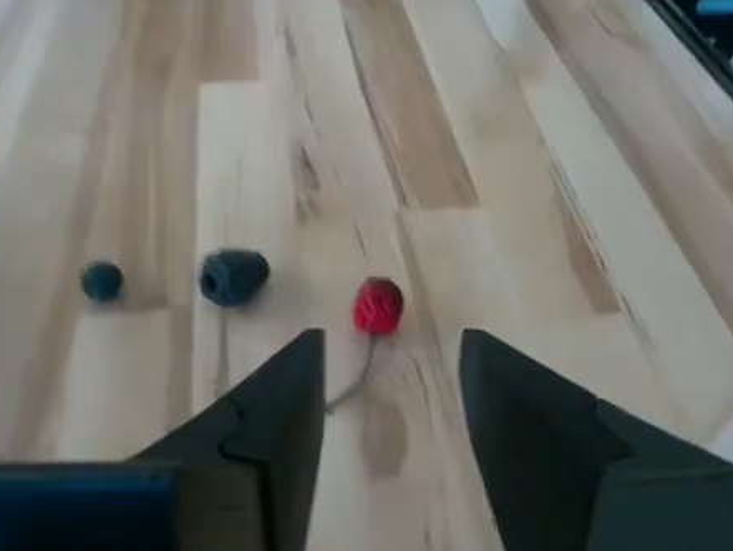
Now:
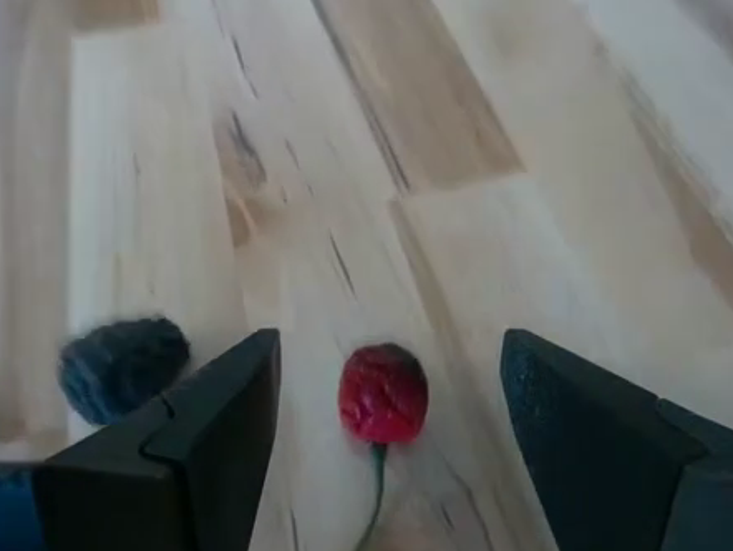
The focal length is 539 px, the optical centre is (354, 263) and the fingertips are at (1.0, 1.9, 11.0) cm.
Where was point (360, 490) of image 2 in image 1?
[358, 361]
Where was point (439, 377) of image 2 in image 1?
[410, 308]
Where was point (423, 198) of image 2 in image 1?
[415, 214]
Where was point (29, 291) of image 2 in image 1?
[171, 228]
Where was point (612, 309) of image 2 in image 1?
[517, 291]
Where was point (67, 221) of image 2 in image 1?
[195, 192]
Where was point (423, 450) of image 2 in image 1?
[396, 344]
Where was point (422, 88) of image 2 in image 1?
[424, 150]
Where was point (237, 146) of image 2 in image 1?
[303, 166]
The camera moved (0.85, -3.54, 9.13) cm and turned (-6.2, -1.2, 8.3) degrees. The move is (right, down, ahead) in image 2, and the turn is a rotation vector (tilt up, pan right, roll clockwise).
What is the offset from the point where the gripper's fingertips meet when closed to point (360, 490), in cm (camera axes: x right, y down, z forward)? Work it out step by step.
Same point in image 1: (358, 361)
Lens distortion: small
With the camera's turn undone = (358, 361) rotated by (6.2, 1.2, -8.3) degrees = (379, 300)
Disparity in y = 300 − 490 = -190 px
Pixels from centre = 300 − 263 = 37 px
Depth = (focal length × move down − pixels from centre × move ahead) / disparity = (539 × (-3.54) − 37 × 9.13) / (-190) = (-1908.06 − 337.81) / (-190) = -2245.87 / (-190) = 11.8 cm
Right of the camera = (x − centre x) × depth / focal length = (360 − 354) × 11.8 / 539 = 0.1 cm
Down from the camera = (y − centre y) × depth / focal length = (490 − 263) × 11.8 / 539 = 5.0 cm
Offset = (right, down, depth) − fingertips = (0.1, 5.0, 11.8) − (1.0, 1.9, 11.0) = (-0.9, 3.1, 0.8) cm
Would the fingertips close on that exact spot? no
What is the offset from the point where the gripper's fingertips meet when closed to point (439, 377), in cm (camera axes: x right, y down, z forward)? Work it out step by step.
Same point in image 1: (410, 308)
Lens distortion: small
With the camera's turn undone = (410, 308) rotated by (6.2, 1.2, -8.3) degrees = (423, 240)
Disparity in y = 240 − 377 = -137 px
Pixels from centre = 240 − 263 = -23 px
Depth = (focal length × move down − pixels from centre × move ahead) / disparity = (539 × (-3.54) − (-23) × 9.13) / (-137) = (-1908.06 − (-209.99)) / (-137) = -1698.07 / (-137) = 12.4 cm
Right of the camera = (x − centre x) × depth / focal length = (439 − 354) × 12.4 / 539 = 2.0 cm
Down from the camera = (y − centre y) × depth / focal length = (377 − 263) × 12.4 / 539 = 2.6 cm
Offset = (right, down, depth) − fingertips = (2.0, 2.6, 12.4) − (1.0, 1.9, 11.0) = (1.0, 0.7, 1.4) cm
Would the fingertips close on that exact spot? maybe
